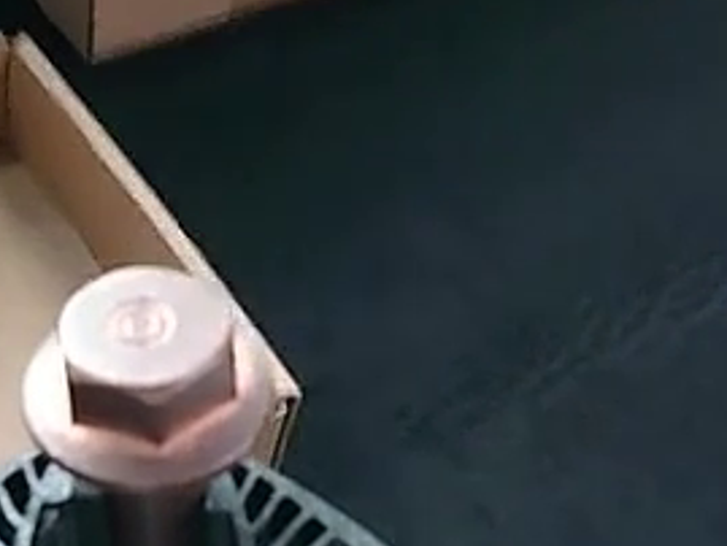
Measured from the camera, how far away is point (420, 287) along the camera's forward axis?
384 mm

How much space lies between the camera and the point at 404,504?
33.5 cm

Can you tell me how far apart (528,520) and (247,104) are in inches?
6.64

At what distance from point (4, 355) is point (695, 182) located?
253mm

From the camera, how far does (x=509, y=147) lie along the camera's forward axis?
43.6cm

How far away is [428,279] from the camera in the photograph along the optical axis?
1.273 ft

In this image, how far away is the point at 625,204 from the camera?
1.416 feet

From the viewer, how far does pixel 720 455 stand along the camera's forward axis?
37.5 centimetres

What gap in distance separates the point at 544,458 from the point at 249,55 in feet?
0.580

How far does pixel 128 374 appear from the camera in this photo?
93mm

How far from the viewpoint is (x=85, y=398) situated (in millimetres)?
96

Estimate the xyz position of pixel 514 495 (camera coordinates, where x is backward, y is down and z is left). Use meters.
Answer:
(-0.346, 0.062, -0.041)

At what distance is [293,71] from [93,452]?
13.67 inches

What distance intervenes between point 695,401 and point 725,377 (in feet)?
0.051

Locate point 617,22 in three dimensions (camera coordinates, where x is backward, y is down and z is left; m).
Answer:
(-0.498, -0.099, -0.099)

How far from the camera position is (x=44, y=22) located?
42.0 cm

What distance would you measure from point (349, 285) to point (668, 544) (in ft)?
0.381

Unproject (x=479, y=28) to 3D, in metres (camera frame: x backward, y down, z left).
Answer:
(-0.475, -0.093, -0.044)
